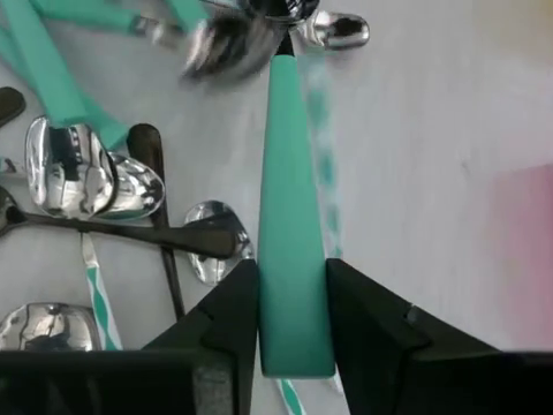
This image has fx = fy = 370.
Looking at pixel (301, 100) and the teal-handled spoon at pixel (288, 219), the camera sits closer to the teal-handled spoon at pixel (288, 219).
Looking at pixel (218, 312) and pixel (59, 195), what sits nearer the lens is pixel (218, 312).
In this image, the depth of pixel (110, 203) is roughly 7.5 inches.
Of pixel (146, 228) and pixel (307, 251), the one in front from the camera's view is pixel (307, 251).
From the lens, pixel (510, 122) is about 13.0 inches away.
